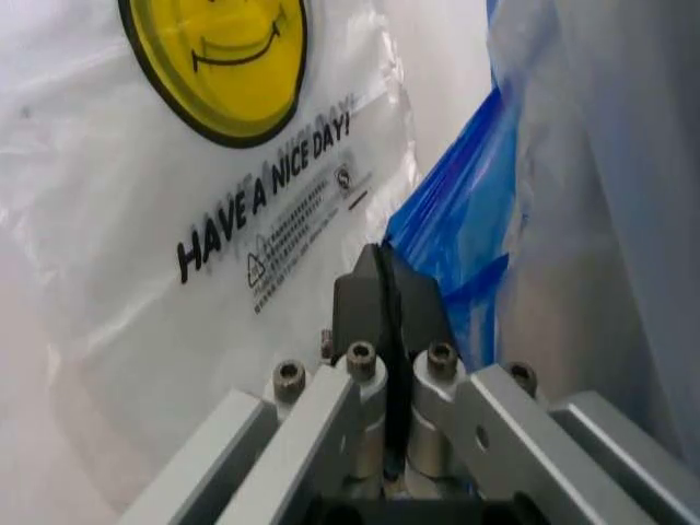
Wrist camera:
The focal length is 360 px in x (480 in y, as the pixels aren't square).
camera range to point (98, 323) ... 15 cm.
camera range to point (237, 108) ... 23 cm.
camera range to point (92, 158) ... 16 cm.
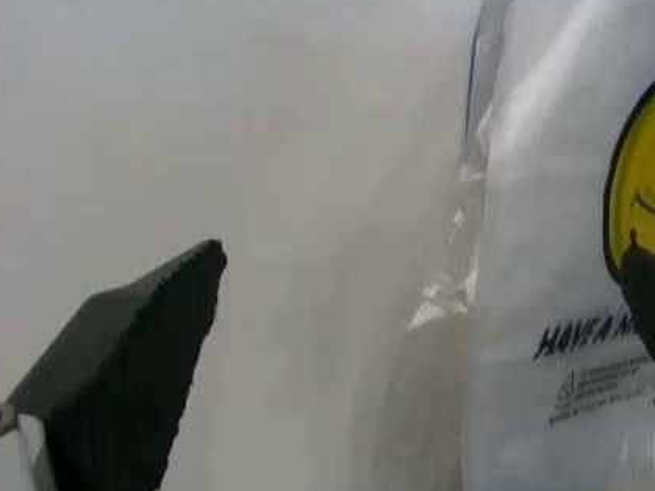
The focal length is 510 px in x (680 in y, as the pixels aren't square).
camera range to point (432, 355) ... 32 cm.
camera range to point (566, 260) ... 27 cm.
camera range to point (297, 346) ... 34 cm.
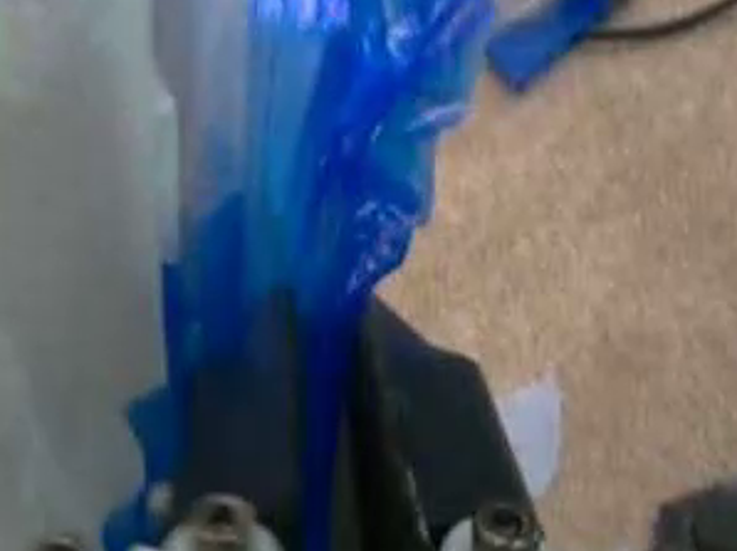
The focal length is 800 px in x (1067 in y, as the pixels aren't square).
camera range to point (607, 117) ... 56 cm.
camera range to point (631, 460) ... 42 cm.
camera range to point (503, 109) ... 63 cm.
